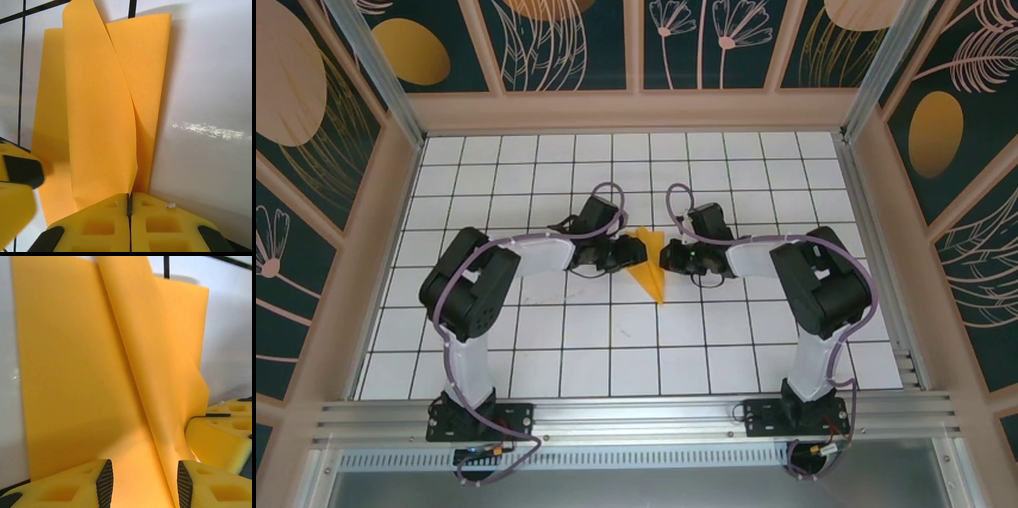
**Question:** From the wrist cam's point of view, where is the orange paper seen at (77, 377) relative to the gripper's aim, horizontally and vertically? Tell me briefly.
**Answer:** Just 2.8 cm to the left and 3.7 cm up.

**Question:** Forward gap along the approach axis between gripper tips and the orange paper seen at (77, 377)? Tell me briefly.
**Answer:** Roughly 1.3 cm ahead of the tips.

